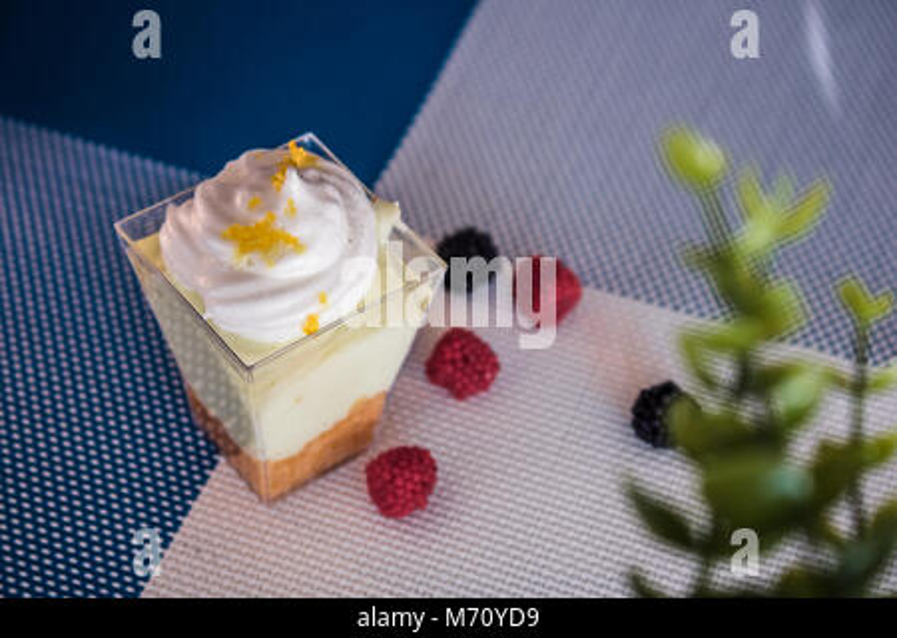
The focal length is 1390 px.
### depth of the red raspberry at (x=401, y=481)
Approximately 36.7 centimetres

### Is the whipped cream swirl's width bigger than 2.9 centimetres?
Yep

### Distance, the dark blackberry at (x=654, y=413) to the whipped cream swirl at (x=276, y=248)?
Approximately 12.1 centimetres

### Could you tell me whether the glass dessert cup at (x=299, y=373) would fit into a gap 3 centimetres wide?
Nope

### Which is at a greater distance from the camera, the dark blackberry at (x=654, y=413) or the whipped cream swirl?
The dark blackberry

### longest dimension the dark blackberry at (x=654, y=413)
Approximately 1.7 centimetres

